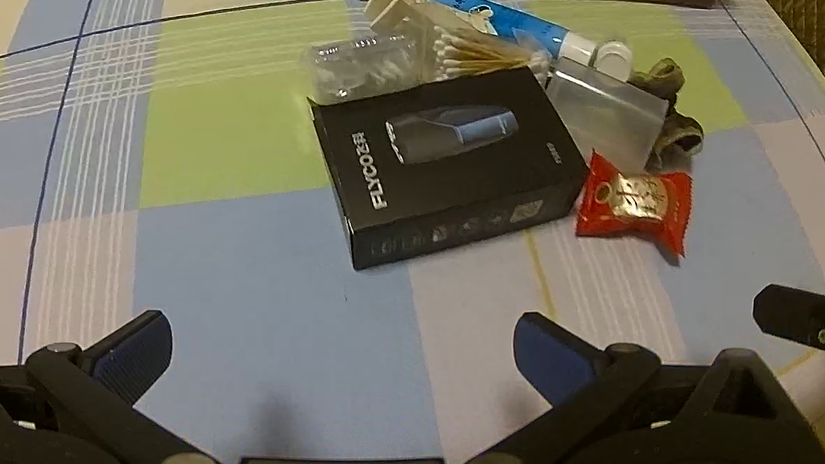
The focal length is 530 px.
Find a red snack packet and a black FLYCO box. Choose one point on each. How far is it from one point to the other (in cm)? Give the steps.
Red snack packet: at (636, 203), depth ≈ 26.5 cm
Black FLYCO box: at (445, 160), depth ≈ 25.3 cm
Offset in the image plane ≈ 11.8 cm
Depth offset = 26.5 − 25.3 = 1.2 cm
Distance = √(offset in the image plane² + depth offset²) = √(11.8² + 1.2²) = 11.9 cm
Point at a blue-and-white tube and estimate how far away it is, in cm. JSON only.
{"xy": [524, 20], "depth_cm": 34.7}
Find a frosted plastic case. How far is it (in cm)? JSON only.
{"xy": [607, 111], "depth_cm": 28.6}
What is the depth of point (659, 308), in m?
0.252
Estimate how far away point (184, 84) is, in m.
0.344
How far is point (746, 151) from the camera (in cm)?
30.6
